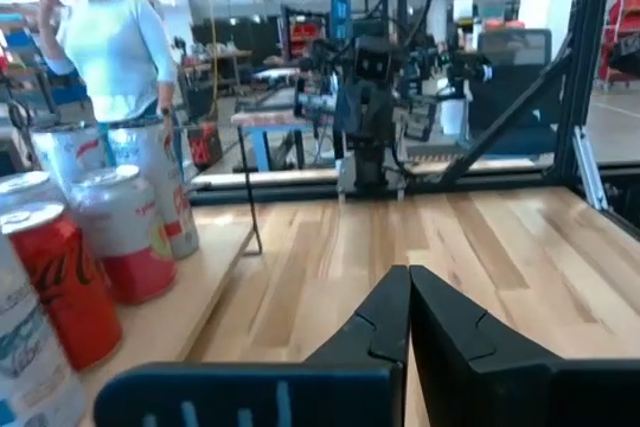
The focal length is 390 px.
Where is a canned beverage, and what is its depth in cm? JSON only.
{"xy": [139, 136], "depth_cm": 38.5}
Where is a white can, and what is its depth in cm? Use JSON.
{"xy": [70, 147], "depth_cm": 38.9}
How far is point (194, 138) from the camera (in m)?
3.528
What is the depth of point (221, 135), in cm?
387.3
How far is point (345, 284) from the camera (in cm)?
46.9
